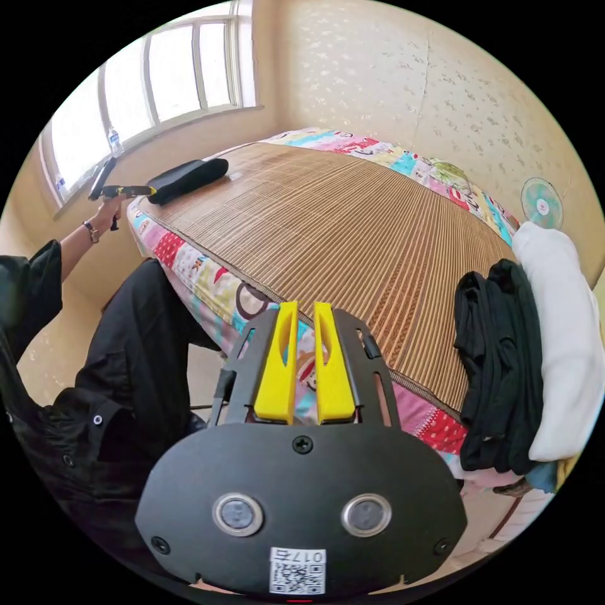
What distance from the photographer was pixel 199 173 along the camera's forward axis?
1.683 feet

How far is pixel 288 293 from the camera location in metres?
0.30

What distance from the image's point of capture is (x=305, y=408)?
241 millimetres

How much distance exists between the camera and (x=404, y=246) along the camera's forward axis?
15.24 inches

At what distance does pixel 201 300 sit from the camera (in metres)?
0.33

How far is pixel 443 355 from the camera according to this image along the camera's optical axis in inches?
9.71

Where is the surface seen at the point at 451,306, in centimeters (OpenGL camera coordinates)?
(31.8, 0.5, -29.8)

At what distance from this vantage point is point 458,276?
34.3cm

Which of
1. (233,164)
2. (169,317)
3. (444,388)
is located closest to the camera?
(444,388)

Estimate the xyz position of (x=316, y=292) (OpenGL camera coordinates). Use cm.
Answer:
(2.3, 2.9, -30.8)

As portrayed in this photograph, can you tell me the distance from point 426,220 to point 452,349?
43.8cm

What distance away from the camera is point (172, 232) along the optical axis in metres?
0.40

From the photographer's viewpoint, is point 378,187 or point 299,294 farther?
point 378,187

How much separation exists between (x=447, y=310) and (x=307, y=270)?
300mm

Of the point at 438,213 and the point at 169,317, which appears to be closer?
the point at 169,317

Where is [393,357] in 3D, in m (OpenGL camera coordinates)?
(0.143, -0.076, -0.250)

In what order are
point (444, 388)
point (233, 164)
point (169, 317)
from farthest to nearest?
point (233, 164)
point (169, 317)
point (444, 388)

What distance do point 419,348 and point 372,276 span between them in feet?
0.54

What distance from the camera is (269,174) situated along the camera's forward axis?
0.57 m

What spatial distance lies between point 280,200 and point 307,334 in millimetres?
410

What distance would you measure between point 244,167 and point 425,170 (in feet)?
3.80

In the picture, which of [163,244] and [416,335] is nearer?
[416,335]

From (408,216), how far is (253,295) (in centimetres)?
53.1
